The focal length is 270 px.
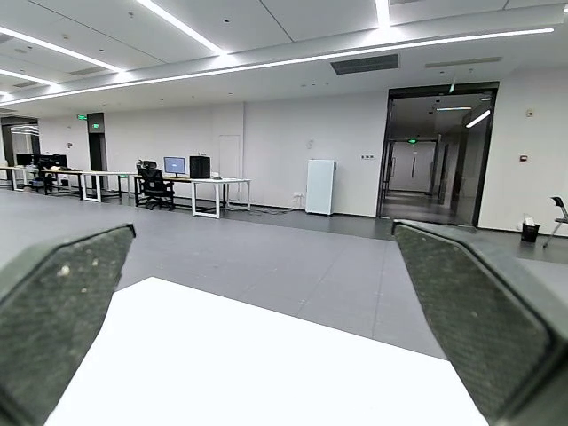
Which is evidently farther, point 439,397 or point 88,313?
point 439,397

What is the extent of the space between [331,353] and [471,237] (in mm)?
371

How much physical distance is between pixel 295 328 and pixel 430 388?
7.67 inches

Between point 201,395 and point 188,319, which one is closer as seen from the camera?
point 201,395

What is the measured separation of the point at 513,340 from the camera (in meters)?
0.053

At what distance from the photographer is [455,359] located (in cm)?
7.3

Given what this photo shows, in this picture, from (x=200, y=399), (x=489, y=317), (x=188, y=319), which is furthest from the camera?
(x=188, y=319)

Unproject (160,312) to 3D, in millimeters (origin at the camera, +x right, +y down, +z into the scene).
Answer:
(-205, 162, 473)

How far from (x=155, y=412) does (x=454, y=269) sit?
13.44 inches

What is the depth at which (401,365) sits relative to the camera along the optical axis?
36.5 centimetres

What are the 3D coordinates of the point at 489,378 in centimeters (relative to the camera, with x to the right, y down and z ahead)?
(4.6, 3.4, 5.8)

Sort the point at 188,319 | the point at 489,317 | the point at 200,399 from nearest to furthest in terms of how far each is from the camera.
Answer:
1. the point at 489,317
2. the point at 200,399
3. the point at 188,319

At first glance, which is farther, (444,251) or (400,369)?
(400,369)

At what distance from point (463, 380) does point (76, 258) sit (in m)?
0.105

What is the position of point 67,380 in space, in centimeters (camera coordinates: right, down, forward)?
(-5.5, 4.2, 7.0)

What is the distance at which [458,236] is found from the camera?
6.6 centimetres

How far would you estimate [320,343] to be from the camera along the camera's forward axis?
0.404m

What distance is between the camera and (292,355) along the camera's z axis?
379 millimetres

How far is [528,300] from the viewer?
0.166ft

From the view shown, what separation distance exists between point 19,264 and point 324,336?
16.29 inches

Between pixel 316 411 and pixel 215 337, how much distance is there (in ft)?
0.609

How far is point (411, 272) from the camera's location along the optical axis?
0.086 metres

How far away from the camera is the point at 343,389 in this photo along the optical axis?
0.326m
